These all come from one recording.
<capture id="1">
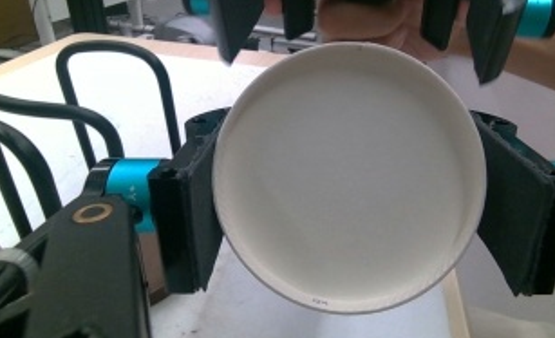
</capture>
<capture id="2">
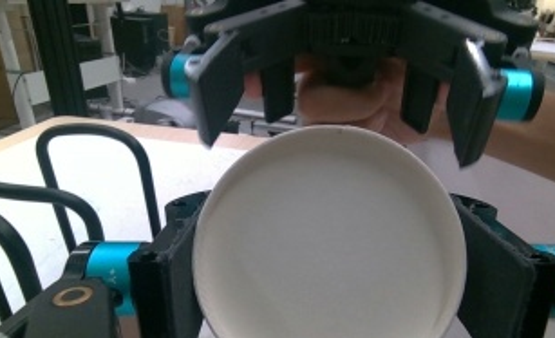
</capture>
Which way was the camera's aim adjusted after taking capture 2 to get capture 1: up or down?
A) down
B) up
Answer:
A)
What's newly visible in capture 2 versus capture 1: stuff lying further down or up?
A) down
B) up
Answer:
B)
